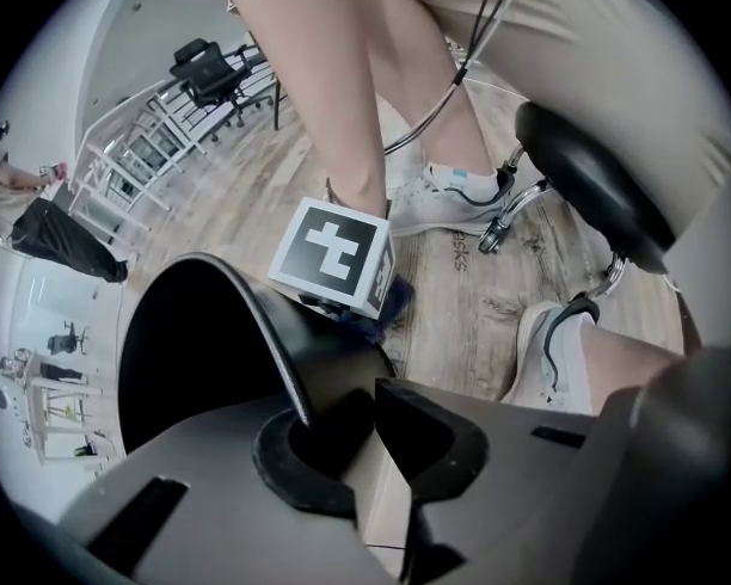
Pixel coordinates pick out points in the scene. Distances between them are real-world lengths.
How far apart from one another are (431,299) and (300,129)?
0.941 meters

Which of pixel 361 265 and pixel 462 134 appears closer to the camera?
pixel 361 265

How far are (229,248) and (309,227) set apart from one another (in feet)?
1.672

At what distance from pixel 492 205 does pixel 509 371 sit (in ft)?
0.895

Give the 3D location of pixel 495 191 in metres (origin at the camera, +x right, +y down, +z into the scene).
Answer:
(0.209, -0.163, 0.231)

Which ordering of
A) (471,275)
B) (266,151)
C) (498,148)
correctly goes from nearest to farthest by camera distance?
(471,275) → (498,148) → (266,151)

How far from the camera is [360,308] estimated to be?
0.386 feet

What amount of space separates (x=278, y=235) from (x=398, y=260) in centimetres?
30.8

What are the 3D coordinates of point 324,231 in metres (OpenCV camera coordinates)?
(-0.028, -0.042, 0.118)

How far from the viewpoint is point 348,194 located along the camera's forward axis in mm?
155

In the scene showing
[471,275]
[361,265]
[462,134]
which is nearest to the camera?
[361,265]

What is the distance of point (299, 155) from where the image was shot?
0.543 meters

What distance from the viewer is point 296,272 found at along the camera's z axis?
11.4 centimetres

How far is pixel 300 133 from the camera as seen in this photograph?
623 millimetres

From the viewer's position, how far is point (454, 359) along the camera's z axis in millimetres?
261

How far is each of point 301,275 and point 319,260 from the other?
0.050 feet

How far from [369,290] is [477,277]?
0.265 m

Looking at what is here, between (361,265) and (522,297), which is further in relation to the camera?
(522,297)

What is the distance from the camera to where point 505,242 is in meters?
0.300

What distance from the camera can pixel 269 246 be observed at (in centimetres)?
41.9

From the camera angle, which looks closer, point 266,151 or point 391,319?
point 391,319

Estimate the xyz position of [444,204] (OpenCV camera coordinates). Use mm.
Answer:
(126, -140, 256)

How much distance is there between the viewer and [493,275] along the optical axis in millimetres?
288
